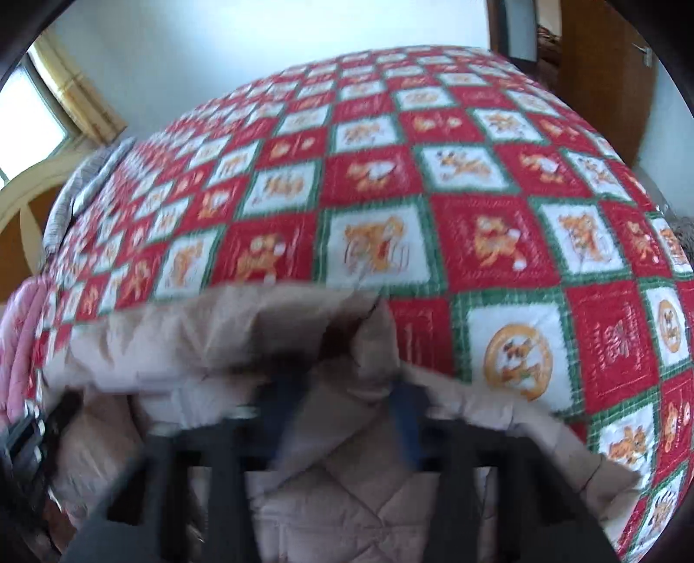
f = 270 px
distance camera to the spot at pixel [368, 281]	18.6 cm
the spot at pixel [363, 432]-to-spot at pixel [467, 280] depth gap	4.9 cm
lens-to-spot at pixel [235, 281] distance	21.5 cm
the spot at pixel [385, 351] range from camera	10.7 cm
